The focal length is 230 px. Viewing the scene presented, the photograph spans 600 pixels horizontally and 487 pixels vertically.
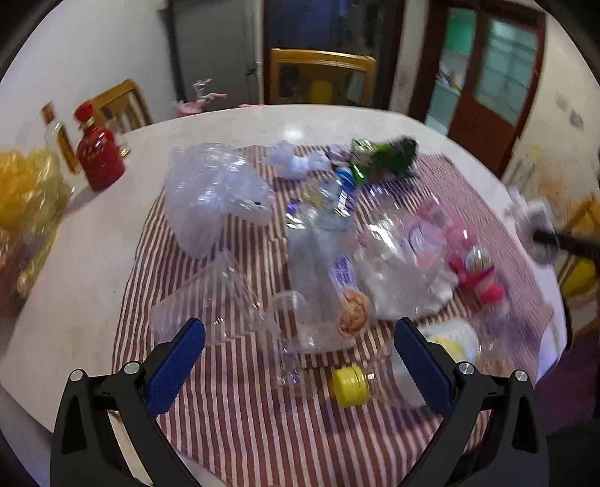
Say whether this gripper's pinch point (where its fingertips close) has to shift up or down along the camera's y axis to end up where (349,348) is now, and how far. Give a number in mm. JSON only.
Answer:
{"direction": "down", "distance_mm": 51}

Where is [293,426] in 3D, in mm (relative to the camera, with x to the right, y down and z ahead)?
(-4, 140, 148)

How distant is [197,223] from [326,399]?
0.193 meters

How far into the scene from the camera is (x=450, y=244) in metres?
0.229

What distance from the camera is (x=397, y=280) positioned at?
19.3 centimetres

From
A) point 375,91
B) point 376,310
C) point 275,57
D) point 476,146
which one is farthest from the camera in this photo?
point 375,91

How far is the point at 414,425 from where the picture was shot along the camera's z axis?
143 millimetres

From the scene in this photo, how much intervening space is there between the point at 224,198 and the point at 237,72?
67.61 inches

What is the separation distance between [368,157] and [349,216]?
180 millimetres

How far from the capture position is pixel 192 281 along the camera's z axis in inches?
9.00

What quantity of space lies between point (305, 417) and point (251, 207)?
0.205m

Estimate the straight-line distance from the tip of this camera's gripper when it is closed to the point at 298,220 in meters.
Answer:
0.082

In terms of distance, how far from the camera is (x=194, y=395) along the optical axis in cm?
15.7

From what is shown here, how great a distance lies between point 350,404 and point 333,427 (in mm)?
42

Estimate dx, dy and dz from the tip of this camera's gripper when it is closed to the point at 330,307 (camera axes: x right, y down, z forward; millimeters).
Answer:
(22, 3, 27)

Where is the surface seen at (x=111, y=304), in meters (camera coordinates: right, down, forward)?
(-0.222, 0.061, 0.201)

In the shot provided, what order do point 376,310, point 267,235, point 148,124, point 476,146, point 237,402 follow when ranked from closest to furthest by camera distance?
point 237,402 < point 376,310 < point 267,235 < point 148,124 < point 476,146

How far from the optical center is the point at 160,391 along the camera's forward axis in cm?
6.4

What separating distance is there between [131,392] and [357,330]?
6.18 inches

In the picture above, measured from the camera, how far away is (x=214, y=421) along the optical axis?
0.145 metres

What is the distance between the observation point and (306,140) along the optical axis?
17.45 inches

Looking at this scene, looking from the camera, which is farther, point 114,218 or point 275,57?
point 275,57

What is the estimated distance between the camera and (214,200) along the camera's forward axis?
0.195 metres

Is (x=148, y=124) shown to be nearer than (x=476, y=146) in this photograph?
Yes

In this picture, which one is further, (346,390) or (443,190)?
(443,190)

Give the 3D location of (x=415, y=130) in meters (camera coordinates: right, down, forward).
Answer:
(0.356, -0.375, 0.567)

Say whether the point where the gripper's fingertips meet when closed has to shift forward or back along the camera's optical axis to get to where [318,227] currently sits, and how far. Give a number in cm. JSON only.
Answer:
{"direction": "forward", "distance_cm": 4.7}
